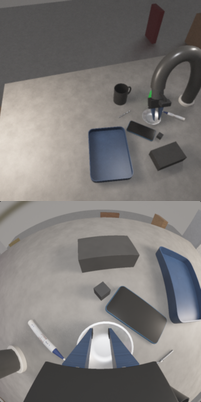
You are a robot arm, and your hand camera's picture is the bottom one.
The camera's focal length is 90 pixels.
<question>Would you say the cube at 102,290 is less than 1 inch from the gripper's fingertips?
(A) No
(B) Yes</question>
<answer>(A)</answer>
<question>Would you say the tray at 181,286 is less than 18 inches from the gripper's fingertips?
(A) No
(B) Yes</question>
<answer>(B)</answer>
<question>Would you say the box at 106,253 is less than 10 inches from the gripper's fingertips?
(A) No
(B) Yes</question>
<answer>(B)</answer>
